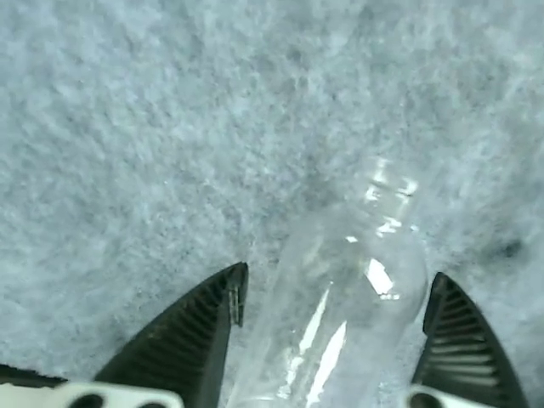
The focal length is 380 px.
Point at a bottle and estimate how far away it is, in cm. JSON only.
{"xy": [344, 297], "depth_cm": 12.9}
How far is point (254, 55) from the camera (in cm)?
10.6
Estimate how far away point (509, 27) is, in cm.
10.3
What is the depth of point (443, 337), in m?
0.094
